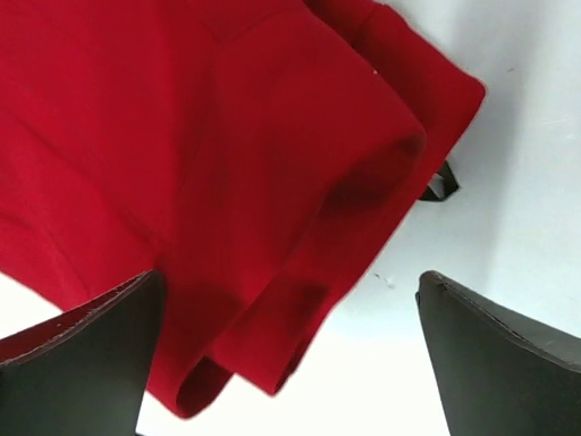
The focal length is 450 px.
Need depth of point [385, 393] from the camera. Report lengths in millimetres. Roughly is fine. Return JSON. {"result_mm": 200}
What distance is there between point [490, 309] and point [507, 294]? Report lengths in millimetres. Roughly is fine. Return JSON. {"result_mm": 75}
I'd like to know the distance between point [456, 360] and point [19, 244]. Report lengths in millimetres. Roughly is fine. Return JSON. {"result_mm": 205}
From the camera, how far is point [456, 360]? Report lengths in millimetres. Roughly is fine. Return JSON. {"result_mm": 112}
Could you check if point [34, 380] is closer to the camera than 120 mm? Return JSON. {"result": true}
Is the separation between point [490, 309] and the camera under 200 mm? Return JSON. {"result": true}
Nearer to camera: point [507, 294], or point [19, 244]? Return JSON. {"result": "point [507, 294]"}
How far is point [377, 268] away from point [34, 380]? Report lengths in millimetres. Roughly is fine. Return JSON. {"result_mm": 134}
